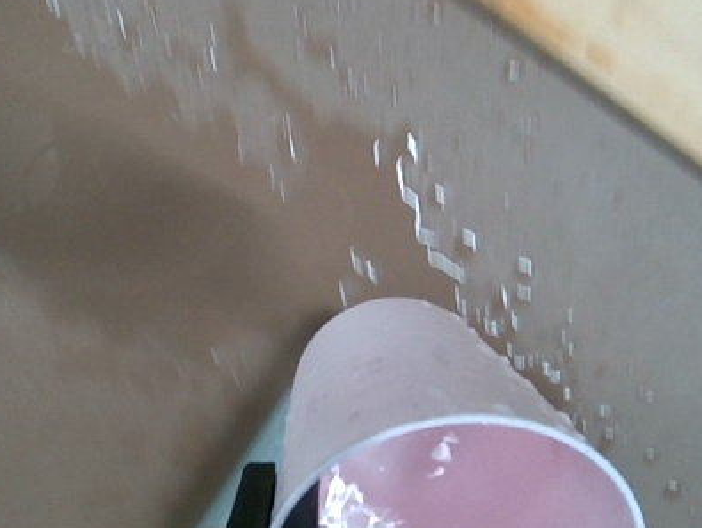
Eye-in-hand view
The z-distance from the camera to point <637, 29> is 0.301 m.
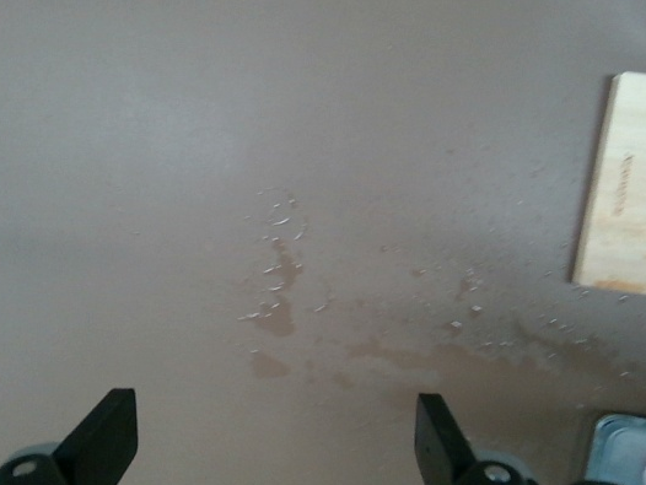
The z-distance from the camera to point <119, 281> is 0.570 m.
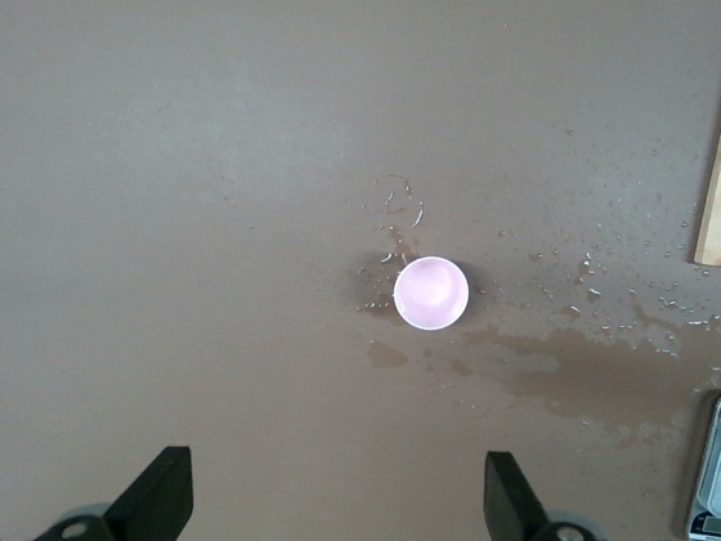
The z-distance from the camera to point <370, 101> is 0.574 m.
